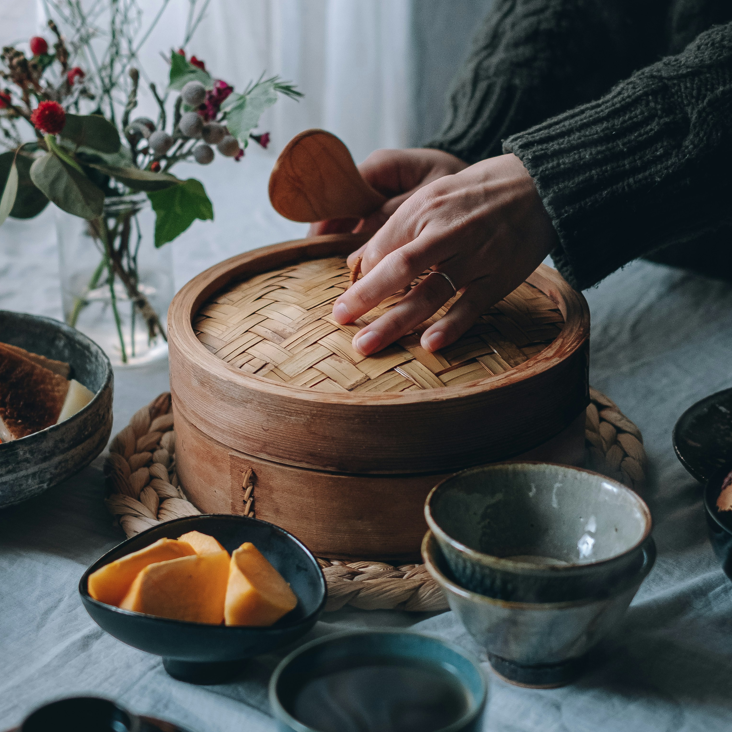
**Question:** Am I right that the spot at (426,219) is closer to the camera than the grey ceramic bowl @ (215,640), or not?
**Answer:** No.

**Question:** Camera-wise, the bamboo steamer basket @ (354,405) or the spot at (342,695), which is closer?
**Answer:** spot at (342,695)

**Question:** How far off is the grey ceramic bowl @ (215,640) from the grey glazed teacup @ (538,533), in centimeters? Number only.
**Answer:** 16.8

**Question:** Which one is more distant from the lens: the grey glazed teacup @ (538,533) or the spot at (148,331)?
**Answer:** spot at (148,331)

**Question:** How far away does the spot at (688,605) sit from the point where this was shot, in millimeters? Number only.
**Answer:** 734

